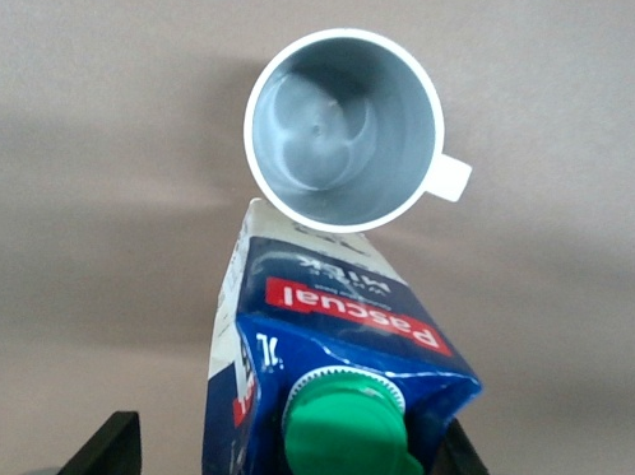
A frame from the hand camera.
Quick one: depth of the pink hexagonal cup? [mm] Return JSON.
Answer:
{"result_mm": null}
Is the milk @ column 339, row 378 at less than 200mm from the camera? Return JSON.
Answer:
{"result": true}
